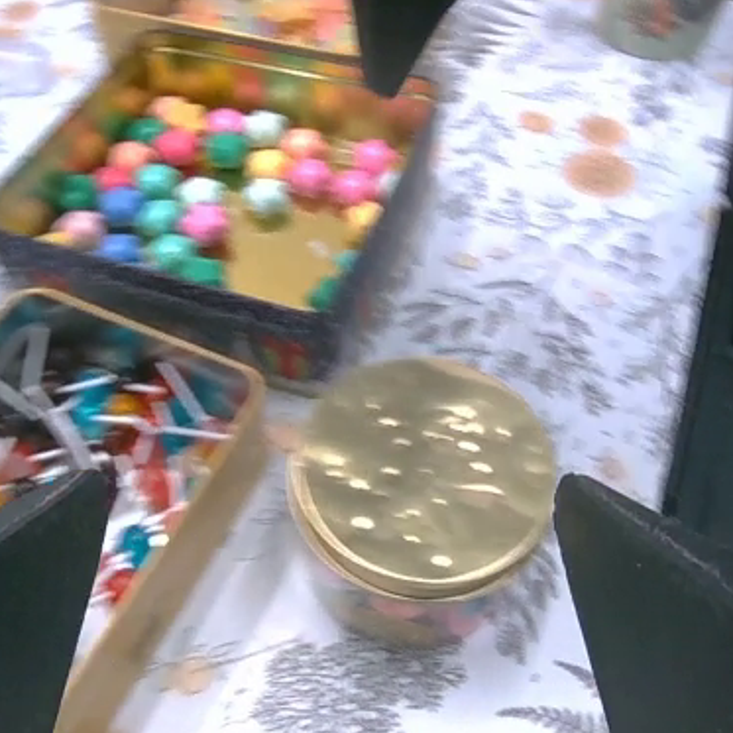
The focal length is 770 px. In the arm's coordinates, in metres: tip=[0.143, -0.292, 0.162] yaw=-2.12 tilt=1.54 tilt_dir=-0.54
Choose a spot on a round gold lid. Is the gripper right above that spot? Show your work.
Round gold lid: at (423, 480)
Spot straight below the gripper: (328, 711)
Error right in the picture: about 0.028 m
Error up in the picture: about 0.050 m
Picture right, in the arm's axes = (cos(yaw), sin(yaw)) = (cos(-2.12), sin(-2.12)) = (-0.522, -0.853)
Picture up, in the arm's axes = (-sin(yaw), cos(yaw)) = (0.853, -0.522)
Move = error right * picture right + error up * picture up = 0.028 * (-0.522, -0.853) + 0.050 * (0.853, -0.522) = (0.028, -0.050) m
New position = tip + move = (0.143, -0.292) + (0.028, -0.050) = (0.171, -0.342) m
Length of the move = sqrt(0.028^2 + (-0.050)^2) = 0.057 m
Lined up (within 0.02 m)? 0.057 >= 0.02, so no
